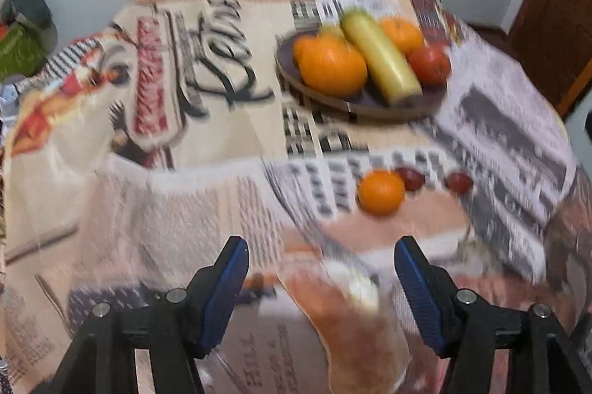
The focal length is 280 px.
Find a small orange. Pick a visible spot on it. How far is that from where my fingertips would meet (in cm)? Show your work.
Where the fingertips would meet: at (322, 241), depth: about 13.1 cm
Small orange: at (333, 67), depth: about 22.5 cm
Ahead = object depth - fingertip depth = 22.5 - 13.1 = 9.4 cm
Right of the fingertips: about 0.9 cm
Down from the fingertips: about -12.2 cm
Total distance = sqrt(ahead^2 + right^2 + down^2) = sqrt(9.4^2 + 0.9^2 + (-12.2)^2) = 15.4 cm
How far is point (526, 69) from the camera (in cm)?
159.6
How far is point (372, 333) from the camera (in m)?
0.129
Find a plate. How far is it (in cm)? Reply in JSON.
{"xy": [428, 102], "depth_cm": 25.9}
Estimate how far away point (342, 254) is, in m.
0.178
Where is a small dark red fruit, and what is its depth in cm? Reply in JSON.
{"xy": [458, 183], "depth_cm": 20.9}
